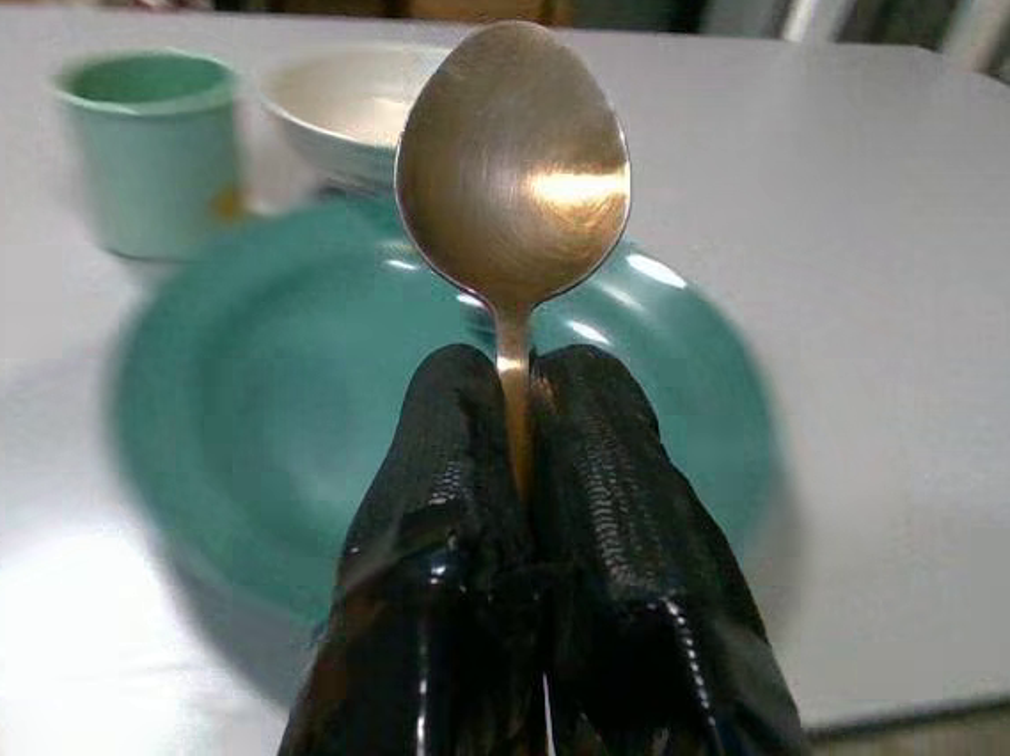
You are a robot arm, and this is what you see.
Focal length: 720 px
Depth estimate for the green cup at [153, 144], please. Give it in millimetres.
The camera is 303mm from the green cup at [153, 144].
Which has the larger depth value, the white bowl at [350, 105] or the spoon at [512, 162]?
That's the white bowl.
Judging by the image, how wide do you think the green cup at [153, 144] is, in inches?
3in wide.
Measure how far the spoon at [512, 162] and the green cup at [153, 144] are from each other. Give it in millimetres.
approx 231mm
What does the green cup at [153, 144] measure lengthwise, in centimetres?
Somewhere around 10cm.
